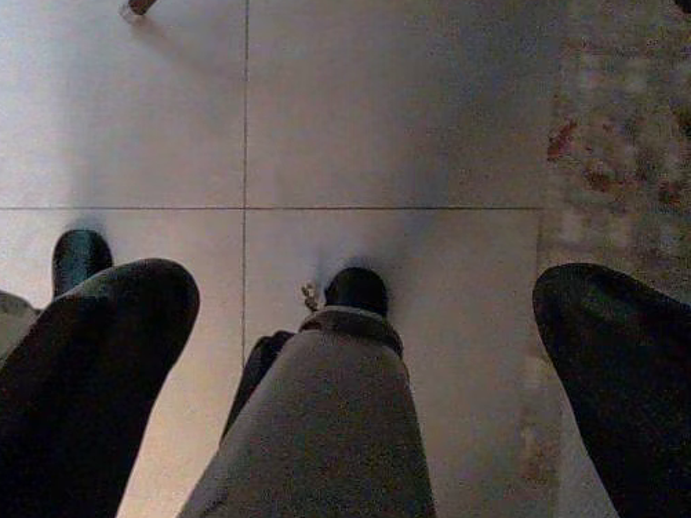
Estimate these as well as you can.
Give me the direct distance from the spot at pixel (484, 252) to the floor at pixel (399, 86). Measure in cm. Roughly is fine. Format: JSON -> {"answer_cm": 21}
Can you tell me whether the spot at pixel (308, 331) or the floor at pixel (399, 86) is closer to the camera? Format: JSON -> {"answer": "spot at pixel (308, 331)"}
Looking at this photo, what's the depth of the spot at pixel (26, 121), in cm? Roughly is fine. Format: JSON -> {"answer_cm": 63}
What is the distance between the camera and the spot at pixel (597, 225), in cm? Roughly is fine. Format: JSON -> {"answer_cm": 63}
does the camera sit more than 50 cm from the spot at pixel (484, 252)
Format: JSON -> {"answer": true}
